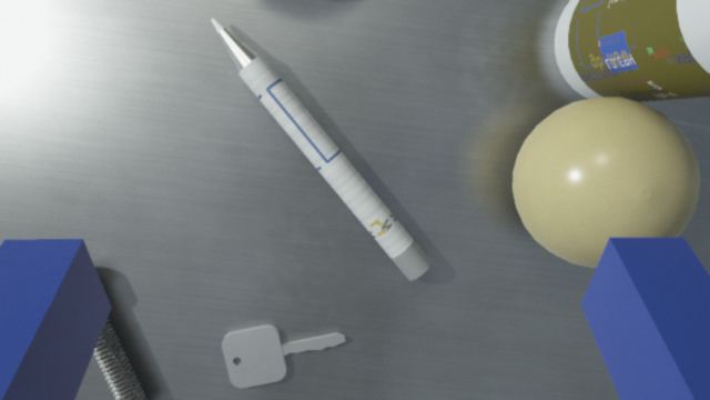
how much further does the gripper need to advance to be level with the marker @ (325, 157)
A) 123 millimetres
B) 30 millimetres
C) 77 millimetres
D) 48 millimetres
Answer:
A) 123 millimetres
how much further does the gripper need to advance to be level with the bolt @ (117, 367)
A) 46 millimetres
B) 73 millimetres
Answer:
B) 73 millimetres
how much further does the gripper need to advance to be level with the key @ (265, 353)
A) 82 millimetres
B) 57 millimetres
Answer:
A) 82 millimetres
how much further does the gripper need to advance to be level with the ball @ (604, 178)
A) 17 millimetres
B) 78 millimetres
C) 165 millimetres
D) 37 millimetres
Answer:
B) 78 millimetres
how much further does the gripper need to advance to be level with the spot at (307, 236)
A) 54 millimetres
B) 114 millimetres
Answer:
B) 114 millimetres
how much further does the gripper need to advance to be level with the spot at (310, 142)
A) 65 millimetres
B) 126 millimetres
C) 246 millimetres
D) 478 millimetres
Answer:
B) 126 millimetres
